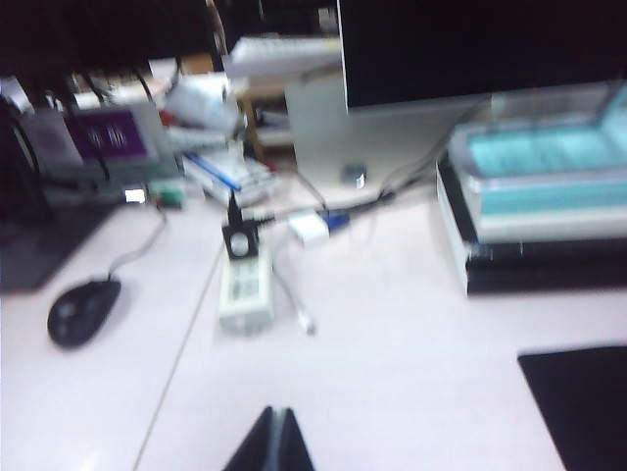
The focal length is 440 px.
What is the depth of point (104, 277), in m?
0.60
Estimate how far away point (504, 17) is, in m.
0.42
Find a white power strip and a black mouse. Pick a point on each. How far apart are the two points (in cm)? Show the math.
White power strip: pixel (245, 308), depth ≈ 46.8 cm
Black mouse: pixel (79, 311), depth ≈ 50.7 cm
Offset across the image ≈ 19.4 cm
Depth offset = 50.7 - 46.8 = 3.9 cm
Total distance = √(offset across the image² + depth offset²) = √(19.4² + 3.9²) = 19.8 cm
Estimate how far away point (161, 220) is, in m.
0.70
